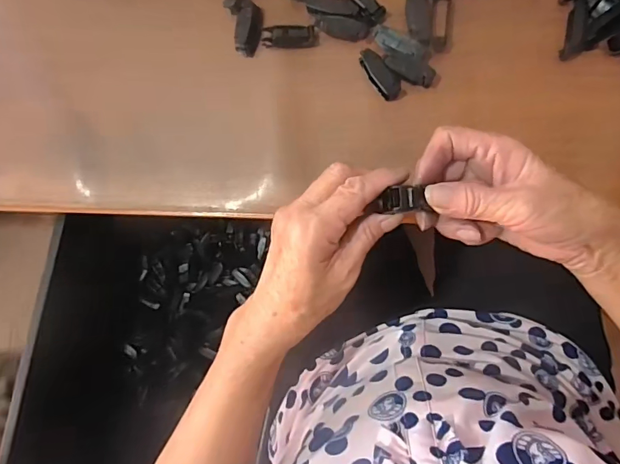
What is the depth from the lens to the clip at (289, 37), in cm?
40.1
